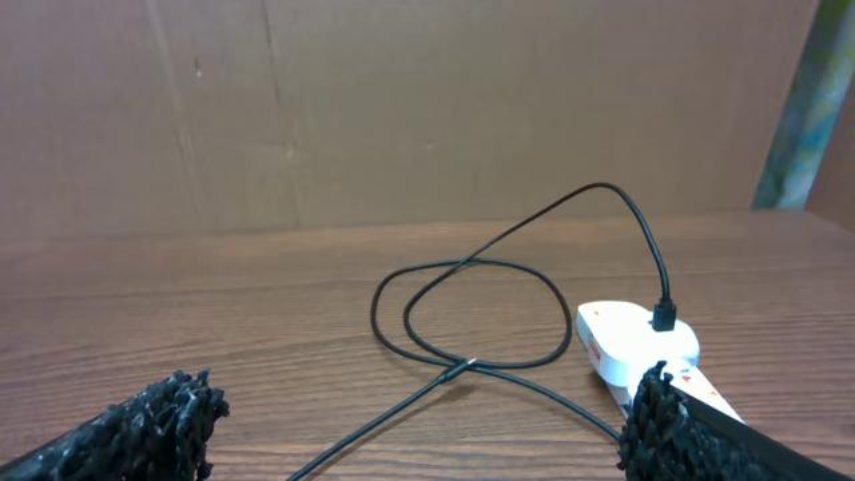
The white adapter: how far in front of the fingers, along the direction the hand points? Looking down the gripper's axis, the fingertips are behind the white adapter by 173mm.
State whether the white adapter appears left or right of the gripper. The lateral correction needed for the white adapter is to the right.
